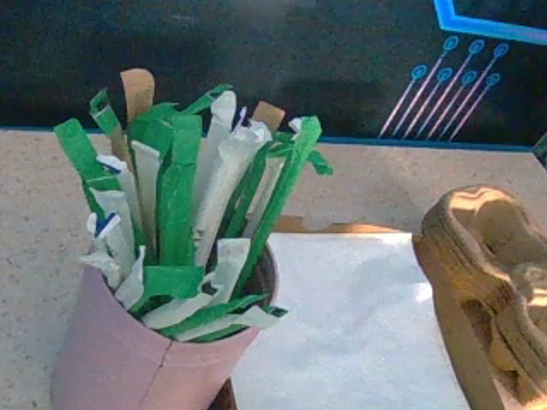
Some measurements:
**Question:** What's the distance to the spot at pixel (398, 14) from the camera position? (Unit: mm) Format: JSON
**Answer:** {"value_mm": 681}

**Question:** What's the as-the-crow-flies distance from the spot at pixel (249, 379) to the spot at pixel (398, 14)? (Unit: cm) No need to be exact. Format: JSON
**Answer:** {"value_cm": 40}

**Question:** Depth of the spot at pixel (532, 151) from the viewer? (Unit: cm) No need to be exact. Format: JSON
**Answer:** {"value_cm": 94}

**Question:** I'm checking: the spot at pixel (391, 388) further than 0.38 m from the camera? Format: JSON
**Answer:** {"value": true}

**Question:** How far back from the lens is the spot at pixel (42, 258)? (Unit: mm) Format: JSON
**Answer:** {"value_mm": 505}

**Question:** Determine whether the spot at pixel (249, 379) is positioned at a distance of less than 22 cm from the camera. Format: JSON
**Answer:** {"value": false}

